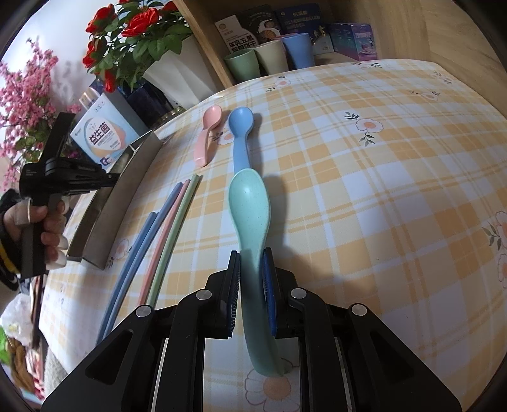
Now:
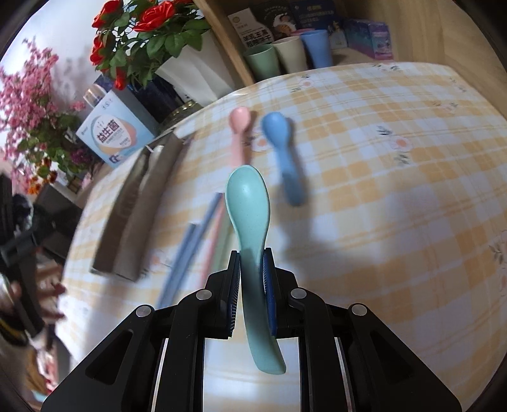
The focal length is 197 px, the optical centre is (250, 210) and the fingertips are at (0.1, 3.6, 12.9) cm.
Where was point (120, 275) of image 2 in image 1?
[92, 263]
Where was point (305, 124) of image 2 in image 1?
[272, 117]
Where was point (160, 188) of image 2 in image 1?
[135, 182]
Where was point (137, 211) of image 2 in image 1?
[110, 203]
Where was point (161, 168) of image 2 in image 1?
[137, 164]
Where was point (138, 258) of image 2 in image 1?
[108, 248]
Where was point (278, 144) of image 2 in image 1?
[239, 134]
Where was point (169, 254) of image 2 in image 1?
[132, 241]
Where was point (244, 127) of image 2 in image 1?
[214, 124]
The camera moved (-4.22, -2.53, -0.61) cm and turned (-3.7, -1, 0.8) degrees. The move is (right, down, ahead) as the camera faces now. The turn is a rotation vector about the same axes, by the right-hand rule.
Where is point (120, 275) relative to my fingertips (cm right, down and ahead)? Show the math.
Match in image 1: (92, 263)
Lens distortion: too large to triangulate
Depth by eye ~ 19.1 cm
Right of the camera ~ -15.7 cm
Down from the camera ~ 7.8 cm
Offset = (right, down, depth) - fingertips = (-15.7, 7.8, 19.1) - (0.1, 3.6, 12.9) = (-15.8, 4.2, 6.2) cm
Between the fingers? no
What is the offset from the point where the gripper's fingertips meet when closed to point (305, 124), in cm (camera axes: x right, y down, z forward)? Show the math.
Match in image 1: (272, 117)
Lens distortion: too large to triangulate
Depth by eye ~ 23.9 cm
Right of the camera ~ 7.5 cm
Down from the camera ~ -11.6 cm
Offset = (right, down, depth) - fingertips = (7.5, -11.6, 23.9) - (0.1, 3.6, 12.9) = (7.4, -15.2, 11.0) cm
Between the fingers? no
